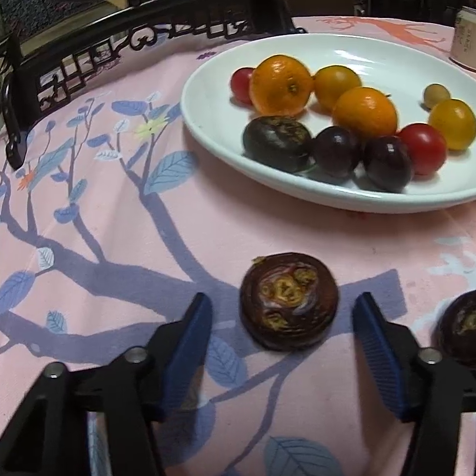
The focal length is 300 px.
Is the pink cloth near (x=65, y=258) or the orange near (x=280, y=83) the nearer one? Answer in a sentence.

When the pink cloth near (x=65, y=258) and the orange near (x=280, y=83) are compared by distance to the camera, the closer is the pink cloth.

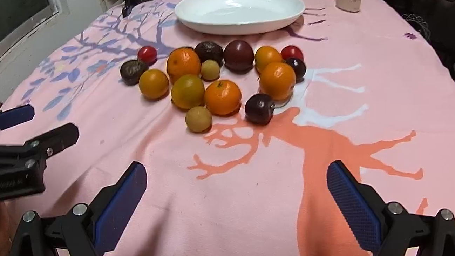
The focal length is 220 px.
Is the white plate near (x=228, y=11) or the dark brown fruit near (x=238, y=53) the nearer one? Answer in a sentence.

When the white plate near (x=228, y=11) and the dark brown fruit near (x=238, y=53) are compared by distance to the camera, the closer is the dark brown fruit.

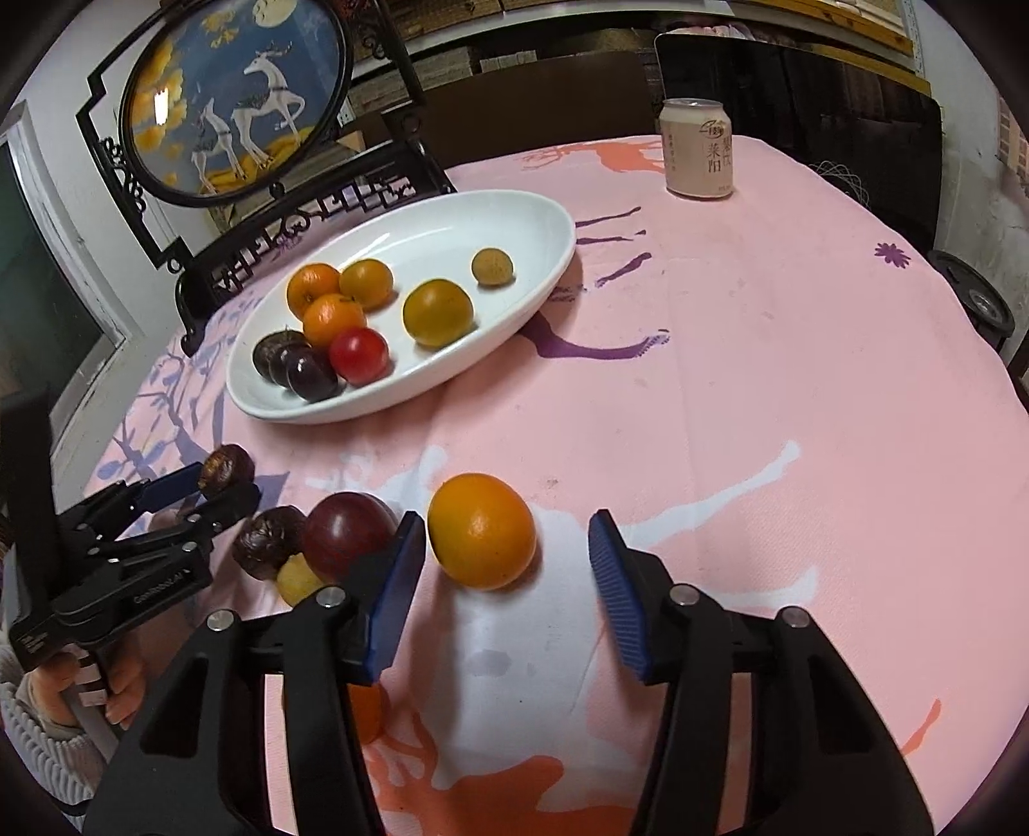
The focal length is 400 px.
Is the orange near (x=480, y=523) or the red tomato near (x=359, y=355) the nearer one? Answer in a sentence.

When the orange near (x=480, y=523) and the red tomato near (x=359, y=355) are compared by distance to the camera, the closer is the orange.

